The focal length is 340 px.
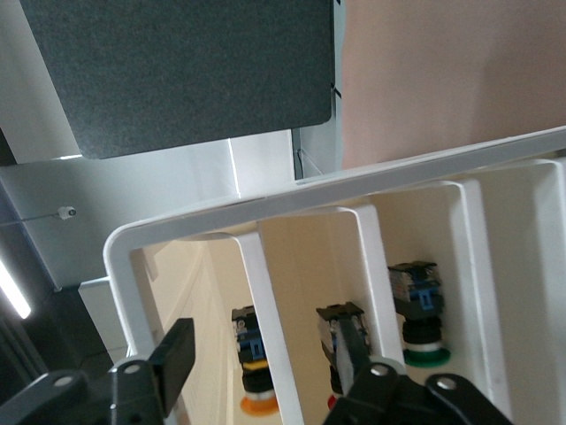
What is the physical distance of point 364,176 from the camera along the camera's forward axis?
0.605 ft

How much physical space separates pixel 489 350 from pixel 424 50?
0.992 ft

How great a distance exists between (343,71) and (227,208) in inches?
19.76

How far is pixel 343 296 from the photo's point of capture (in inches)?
10.74

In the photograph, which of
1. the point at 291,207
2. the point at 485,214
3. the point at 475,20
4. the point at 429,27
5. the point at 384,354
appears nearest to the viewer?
the point at 291,207

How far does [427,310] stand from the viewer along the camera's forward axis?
26.2cm

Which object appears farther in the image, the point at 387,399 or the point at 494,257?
the point at 494,257

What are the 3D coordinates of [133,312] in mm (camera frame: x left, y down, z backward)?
(76, 48, -170)

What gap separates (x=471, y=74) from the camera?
30.7 cm

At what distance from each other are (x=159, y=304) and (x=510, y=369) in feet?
0.951

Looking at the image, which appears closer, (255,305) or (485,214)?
(255,305)

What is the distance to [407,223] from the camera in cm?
27.9

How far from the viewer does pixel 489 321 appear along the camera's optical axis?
0.215m

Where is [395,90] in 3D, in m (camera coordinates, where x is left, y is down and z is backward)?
(-0.141, -0.161, -0.437)

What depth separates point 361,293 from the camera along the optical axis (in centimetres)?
24.1

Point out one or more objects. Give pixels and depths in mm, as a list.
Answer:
- button (254, 376): 255 mm

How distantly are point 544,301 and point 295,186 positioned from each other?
0.210m

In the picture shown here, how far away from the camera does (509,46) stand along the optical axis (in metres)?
0.264
